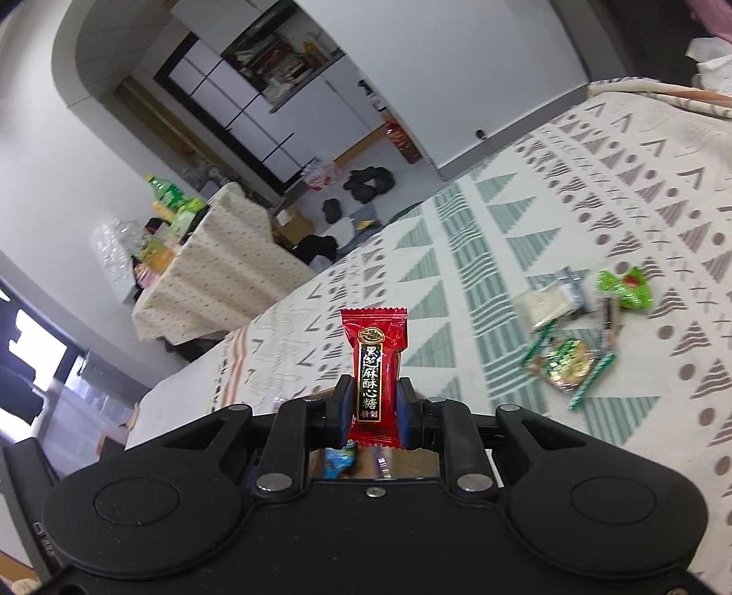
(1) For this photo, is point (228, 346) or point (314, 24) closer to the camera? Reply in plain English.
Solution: Point (228, 346) is nearer the lens.
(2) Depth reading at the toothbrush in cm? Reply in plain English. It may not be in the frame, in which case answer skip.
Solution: skip
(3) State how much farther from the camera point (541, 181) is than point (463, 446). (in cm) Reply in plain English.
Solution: I'd say 36.5 centimetres.
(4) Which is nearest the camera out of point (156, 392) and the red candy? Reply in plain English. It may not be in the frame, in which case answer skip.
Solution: The closer one is the red candy.
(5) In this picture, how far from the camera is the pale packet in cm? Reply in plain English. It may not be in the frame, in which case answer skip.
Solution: 31.2 centimetres from the camera.
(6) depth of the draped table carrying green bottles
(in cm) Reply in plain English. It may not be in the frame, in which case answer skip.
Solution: 88.3 centimetres, roughly.
